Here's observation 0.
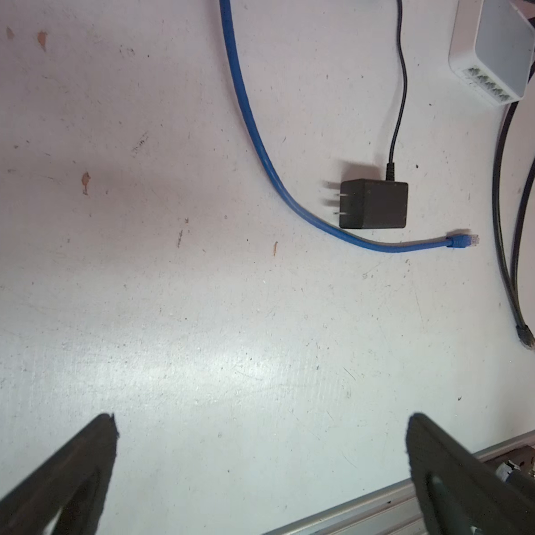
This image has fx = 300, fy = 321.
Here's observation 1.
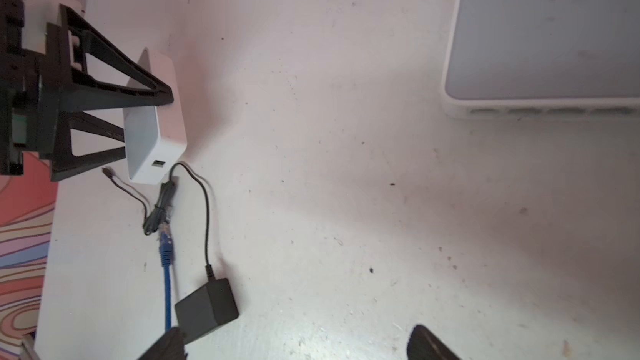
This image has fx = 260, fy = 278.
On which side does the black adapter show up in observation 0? Right.
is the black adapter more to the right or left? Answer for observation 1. Left.
